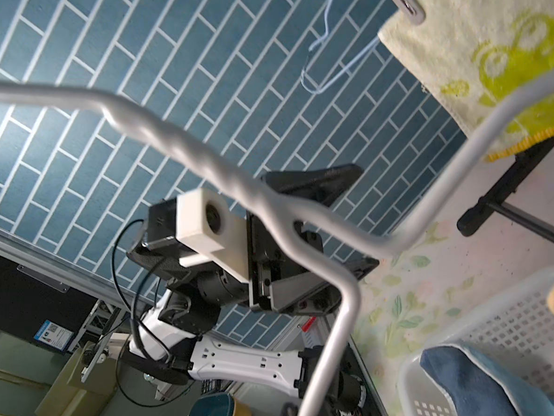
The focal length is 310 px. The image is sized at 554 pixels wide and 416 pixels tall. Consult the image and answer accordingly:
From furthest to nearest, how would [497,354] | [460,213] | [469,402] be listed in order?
[460,213], [497,354], [469,402]

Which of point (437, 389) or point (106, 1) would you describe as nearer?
point (437, 389)

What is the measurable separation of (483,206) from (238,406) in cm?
70.8

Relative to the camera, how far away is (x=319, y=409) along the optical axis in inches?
3.06

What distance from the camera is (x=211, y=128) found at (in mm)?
670

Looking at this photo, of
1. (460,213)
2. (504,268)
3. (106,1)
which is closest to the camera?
(504,268)

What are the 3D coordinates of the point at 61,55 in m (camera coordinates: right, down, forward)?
(-0.361, -0.237, 0.582)

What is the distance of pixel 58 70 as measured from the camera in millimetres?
589

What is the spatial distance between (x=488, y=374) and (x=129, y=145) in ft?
2.269

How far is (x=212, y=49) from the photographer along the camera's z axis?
2.032 ft

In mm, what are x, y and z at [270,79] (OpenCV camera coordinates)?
(-8, -236, 656)

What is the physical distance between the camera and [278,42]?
2.081 feet

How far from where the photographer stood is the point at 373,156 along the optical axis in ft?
2.467

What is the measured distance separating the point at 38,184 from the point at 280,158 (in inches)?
18.92

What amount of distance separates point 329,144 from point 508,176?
35.5 centimetres

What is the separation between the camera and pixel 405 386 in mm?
412

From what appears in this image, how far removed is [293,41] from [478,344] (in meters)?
0.580

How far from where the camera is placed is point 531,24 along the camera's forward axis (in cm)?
30.4

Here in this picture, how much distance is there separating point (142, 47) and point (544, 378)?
2.562 feet

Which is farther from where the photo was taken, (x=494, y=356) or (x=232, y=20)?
(x=232, y=20)

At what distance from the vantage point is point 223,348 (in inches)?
20.69

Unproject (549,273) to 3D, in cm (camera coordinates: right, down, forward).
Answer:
(31.9, 7.2, 34.1)

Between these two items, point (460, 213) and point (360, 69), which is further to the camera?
point (360, 69)
